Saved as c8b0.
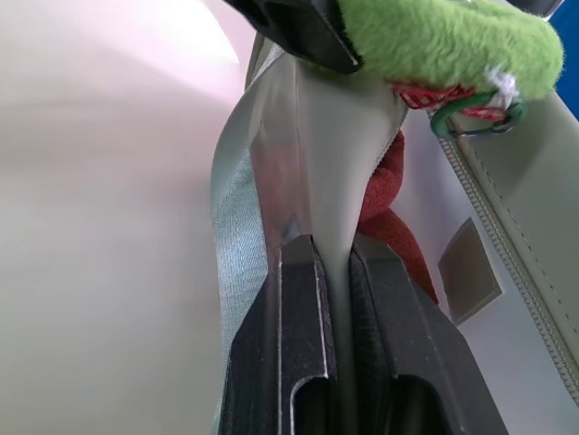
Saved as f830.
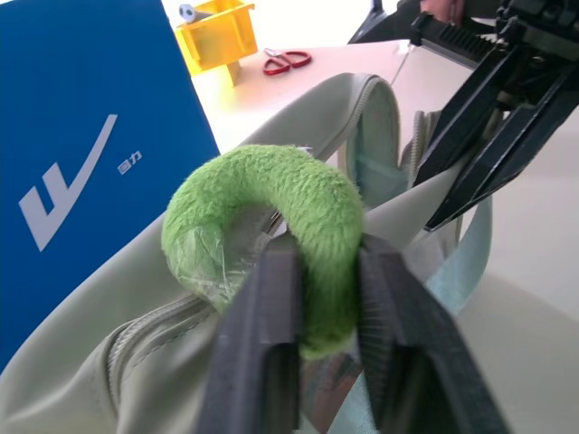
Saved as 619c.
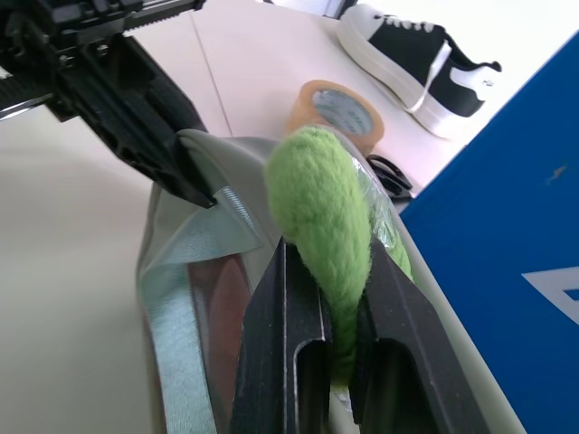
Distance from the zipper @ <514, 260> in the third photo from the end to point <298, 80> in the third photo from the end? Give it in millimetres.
63 mm
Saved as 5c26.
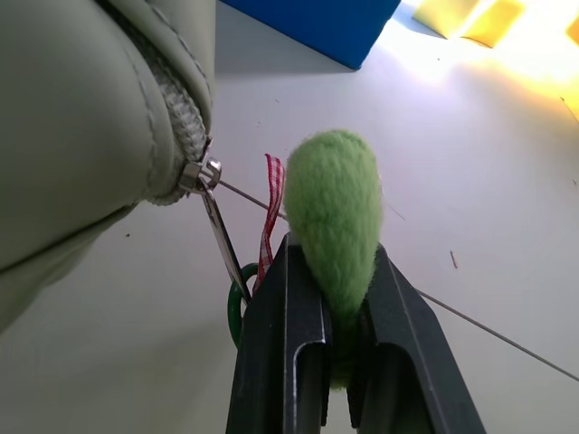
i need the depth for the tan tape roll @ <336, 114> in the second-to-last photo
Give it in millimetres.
393 mm
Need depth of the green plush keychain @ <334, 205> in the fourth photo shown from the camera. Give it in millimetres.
66 mm
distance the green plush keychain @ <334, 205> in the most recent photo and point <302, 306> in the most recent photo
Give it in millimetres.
19 mm
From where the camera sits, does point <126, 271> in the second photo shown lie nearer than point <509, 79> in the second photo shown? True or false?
true
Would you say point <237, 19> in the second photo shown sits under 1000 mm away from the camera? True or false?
true
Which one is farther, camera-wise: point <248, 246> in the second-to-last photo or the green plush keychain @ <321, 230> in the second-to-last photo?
point <248, 246> in the second-to-last photo
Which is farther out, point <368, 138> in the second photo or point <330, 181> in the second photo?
point <368, 138> in the second photo
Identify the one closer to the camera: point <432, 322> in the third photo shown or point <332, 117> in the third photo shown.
point <432, 322> in the third photo shown
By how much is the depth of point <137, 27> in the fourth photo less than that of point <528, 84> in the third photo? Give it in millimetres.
158 mm
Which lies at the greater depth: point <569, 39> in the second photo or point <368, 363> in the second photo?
point <569, 39> in the second photo
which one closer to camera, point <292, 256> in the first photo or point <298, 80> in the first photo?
point <292, 256> in the first photo
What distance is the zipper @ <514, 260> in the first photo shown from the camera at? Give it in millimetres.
95 mm
